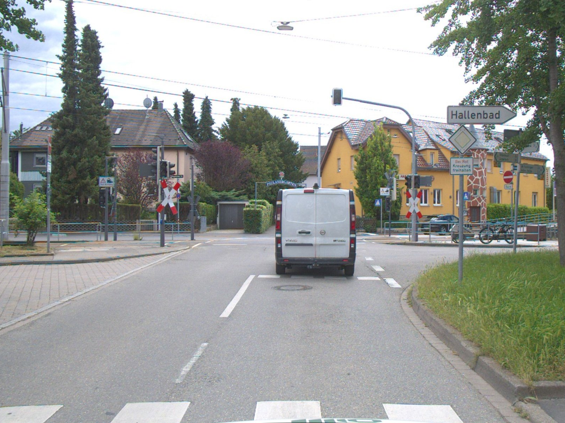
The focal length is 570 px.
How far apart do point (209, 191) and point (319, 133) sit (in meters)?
10.5

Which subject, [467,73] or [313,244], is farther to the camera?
[467,73]

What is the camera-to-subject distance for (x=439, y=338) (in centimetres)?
684

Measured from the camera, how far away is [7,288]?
11.7 metres

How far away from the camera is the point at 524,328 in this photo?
5.18 meters

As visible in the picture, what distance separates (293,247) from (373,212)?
40.3 m

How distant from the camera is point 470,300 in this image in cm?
732

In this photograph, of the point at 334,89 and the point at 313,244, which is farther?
the point at 334,89

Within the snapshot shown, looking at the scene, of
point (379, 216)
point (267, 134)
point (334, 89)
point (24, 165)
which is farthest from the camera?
point (267, 134)

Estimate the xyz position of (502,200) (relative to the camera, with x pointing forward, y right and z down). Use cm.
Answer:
(6493, 2545, -126)

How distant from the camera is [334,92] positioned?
81.4 ft

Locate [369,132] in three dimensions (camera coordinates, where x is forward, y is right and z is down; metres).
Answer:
(54.34, 8.35, -7.26)

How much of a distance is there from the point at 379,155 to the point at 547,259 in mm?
38800

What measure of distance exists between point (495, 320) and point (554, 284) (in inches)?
103

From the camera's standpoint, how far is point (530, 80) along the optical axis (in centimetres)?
1328

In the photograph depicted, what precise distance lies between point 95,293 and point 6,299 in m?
1.48

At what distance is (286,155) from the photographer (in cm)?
6424

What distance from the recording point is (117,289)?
1110 centimetres

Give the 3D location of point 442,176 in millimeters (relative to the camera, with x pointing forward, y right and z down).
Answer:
(56612, 16042, -3321)

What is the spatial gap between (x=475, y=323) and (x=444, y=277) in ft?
15.0

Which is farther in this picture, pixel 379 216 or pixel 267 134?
pixel 267 134

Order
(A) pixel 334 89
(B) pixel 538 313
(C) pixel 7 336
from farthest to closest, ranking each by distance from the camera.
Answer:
(A) pixel 334 89
(C) pixel 7 336
(B) pixel 538 313

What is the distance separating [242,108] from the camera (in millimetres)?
67770
